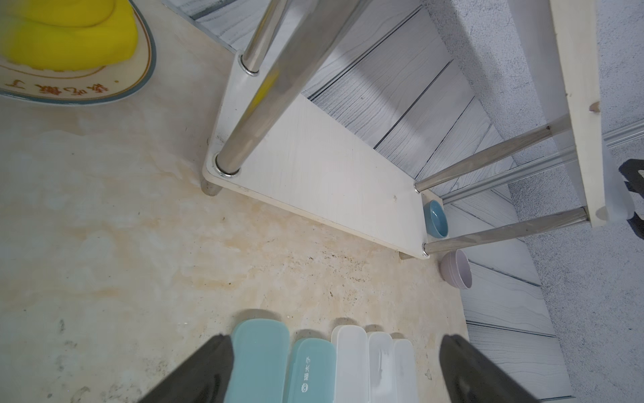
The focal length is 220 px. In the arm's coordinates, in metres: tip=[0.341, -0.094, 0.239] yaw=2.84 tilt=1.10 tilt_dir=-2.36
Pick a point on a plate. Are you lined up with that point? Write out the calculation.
Plate: pixel (104, 84)
Spot straight below the gripper: (190, 333)
Offset right in the picture ≈ -0.141 m
Offset up in the picture ≈ 0.227 m
Picture right, in the arm's axes = (cos(yaw), sin(yaw)) = (cos(2.84), sin(2.84)) = (-0.955, 0.297)
Picture up, in the arm's axes = (-sin(yaw), cos(yaw)) = (-0.297, -0.955)
Move = offset right × picture right + offset up × picture up = -0.141 × (-0.955, 0.297) + 0.227 × (-0.297, -0.955) = (0.067, -0.259) m
New position = tip + move = (0.341, -0.094) + (0.067, -0.259) = (0.408, -0.353) m
Distance to move = √(0.067² + (-0.259)²) = 0.268 m
Lined up (within 0.02 m)? 0.268 ≥ 0.02, so no
